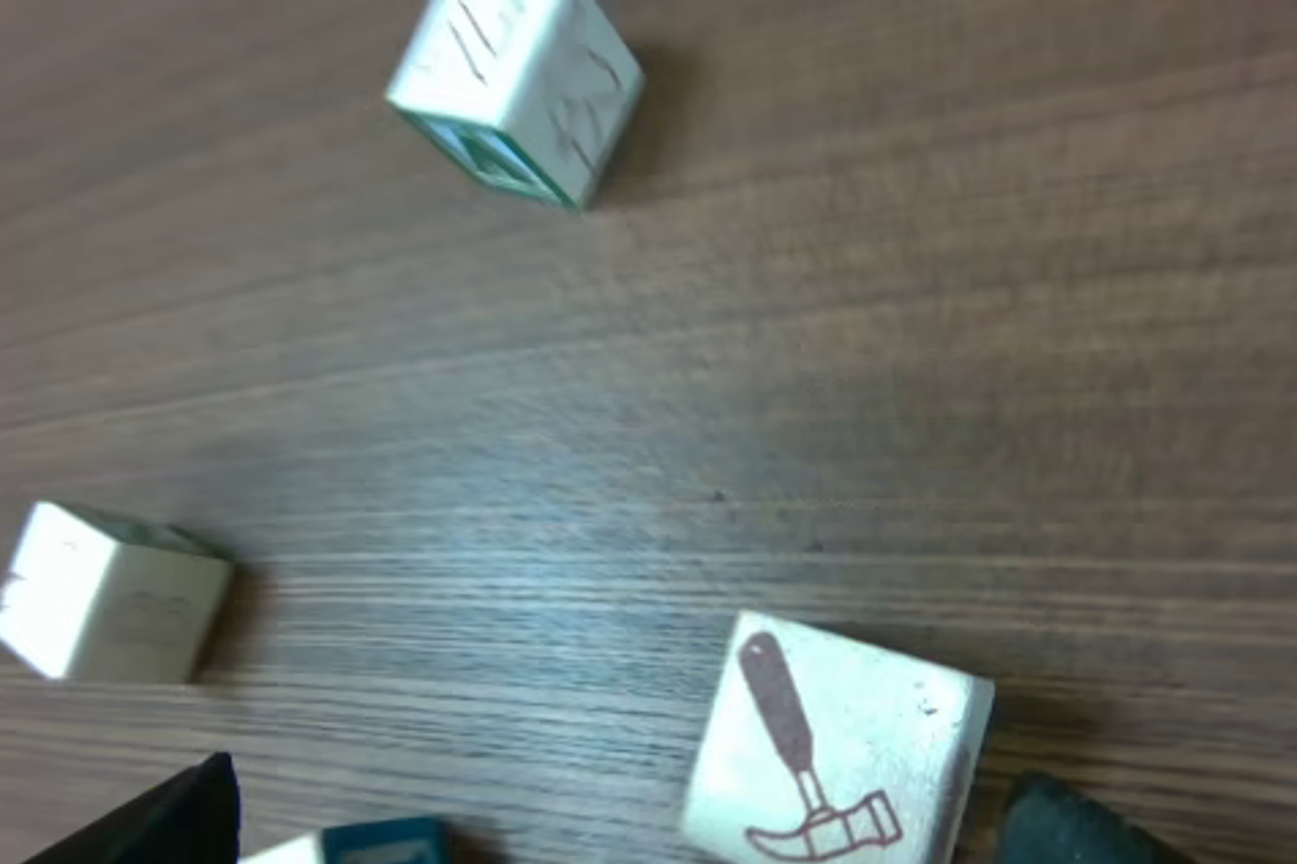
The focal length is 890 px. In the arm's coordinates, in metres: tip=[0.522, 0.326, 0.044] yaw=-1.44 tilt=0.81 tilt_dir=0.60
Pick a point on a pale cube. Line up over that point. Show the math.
Pale cube: at (840, 745)
Spot straight below the gripper: (682, 800)
Error right in the picture ≈ 0.020 m
Error up in the picture ≈ 0.006 m
Picture right, in the arm's axes = (cos(yaw), sin(yaw)) = (cos(-1.44), sin(-1.44)) = (0.130, -0.991)
Picture up, in the arm's axes = (-sin(yaw), cos(yaw)) = (0.991, 0.130)
Move = error right × picture right + error up × picture up = 0.020 × (0.130, -0.991) + 0.006 × (0.991, 0.130) = (0.009, -0.019) m
Goal = tip + move = (0.522, 0.326) + (0.009, -0.019) = (0.531, 0.307) m
Length of the move = √(0.009² + (-0.019)²) = 0.021 m
Lined up already (within 0.02 m)? 0.021 ≥ 0.02, so no
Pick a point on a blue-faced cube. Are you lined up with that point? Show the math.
Blue-faced cube: at (521, 80)
Spot straight below the gripper: (682, 800)
Error right in the picture ≈ -0.027 m
Error up in the picture ≈ 0.117 m
Picture right, in the arm's axes = (cos(yaw), sin(yaw)) = (cos(-1.44), sin(-1.44)) = (0.130, -0.991)
Picture up, in the arm's axes = (-sin(yaw), cos(yaw)) = (0.991, 0.130)
Move = error right × picture right + error up × picture up = -0.027 × (0.130, -0.991) + 0.117 × (0.991, 0.130) = (0.112, 0.042) m
Goal = tip + move = (0.522, 0.326) + (0.112, 0.042) = (0.634, 0.368) m
Length of the move = √(0.112² + 0.042²) = 0.120 m
Lined up (within 0.02 m)? 0.120 ≥ 0.02, so no
